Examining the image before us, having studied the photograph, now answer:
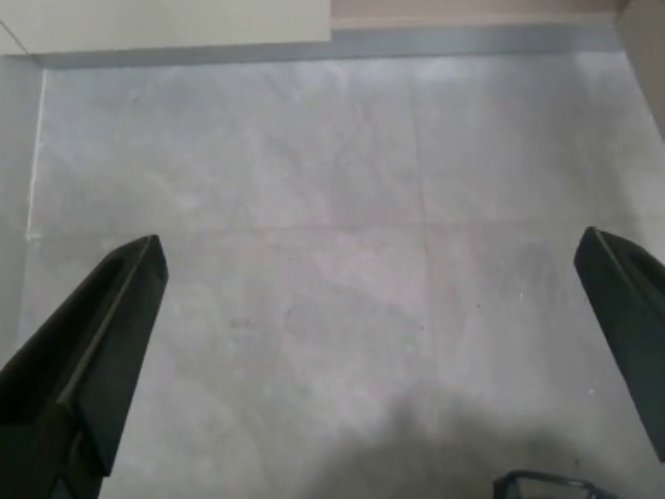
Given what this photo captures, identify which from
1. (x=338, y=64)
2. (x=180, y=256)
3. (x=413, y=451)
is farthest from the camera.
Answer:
(x=338, y=64)

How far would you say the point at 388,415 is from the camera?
709 millimetres

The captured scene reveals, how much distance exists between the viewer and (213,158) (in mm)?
831

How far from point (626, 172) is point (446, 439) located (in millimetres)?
471

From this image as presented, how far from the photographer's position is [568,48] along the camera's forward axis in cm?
87.5

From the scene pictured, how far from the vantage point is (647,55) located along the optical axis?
26.94 inches

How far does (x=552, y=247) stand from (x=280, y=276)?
14.98 inches

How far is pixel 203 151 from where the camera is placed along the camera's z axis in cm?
83.5

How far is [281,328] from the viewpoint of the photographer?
0.750 meters

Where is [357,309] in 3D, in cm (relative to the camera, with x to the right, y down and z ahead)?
(3.4, 8.4, 75.5)

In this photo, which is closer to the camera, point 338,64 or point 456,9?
point 456,9

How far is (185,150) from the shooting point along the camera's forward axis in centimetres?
83.5

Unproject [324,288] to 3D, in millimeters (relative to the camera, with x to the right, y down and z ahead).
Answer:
(-10, 57, 765)

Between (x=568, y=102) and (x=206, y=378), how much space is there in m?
0.668

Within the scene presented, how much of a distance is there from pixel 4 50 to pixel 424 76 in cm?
58.6

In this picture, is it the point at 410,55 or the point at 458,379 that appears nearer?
the point at 458,379

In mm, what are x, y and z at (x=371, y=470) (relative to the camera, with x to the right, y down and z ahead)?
(49, 280, 689)

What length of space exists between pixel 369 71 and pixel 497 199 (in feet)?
0.926

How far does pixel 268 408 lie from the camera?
2.354 feet

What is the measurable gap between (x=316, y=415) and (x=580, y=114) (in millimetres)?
592

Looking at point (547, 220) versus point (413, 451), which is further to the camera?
point (547, 220)

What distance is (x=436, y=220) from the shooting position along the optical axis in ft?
2.610

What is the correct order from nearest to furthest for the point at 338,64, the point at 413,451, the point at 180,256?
the point at 413,451 < the point at 180,256 < the point at 338,64
